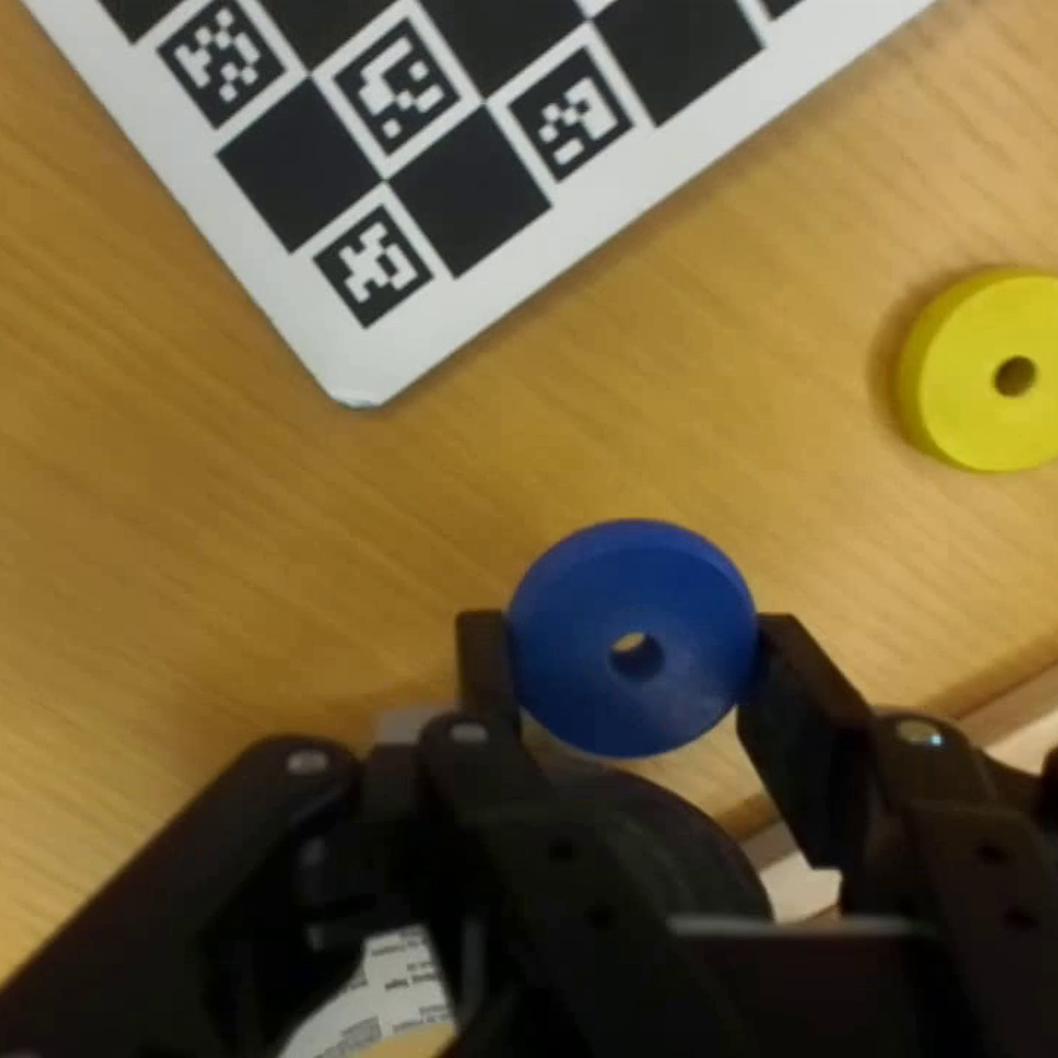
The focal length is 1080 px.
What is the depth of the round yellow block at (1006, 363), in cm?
19.3
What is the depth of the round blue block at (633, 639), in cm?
16.6
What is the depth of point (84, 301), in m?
0.192
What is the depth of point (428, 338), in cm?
19.0
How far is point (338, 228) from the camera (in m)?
0.184
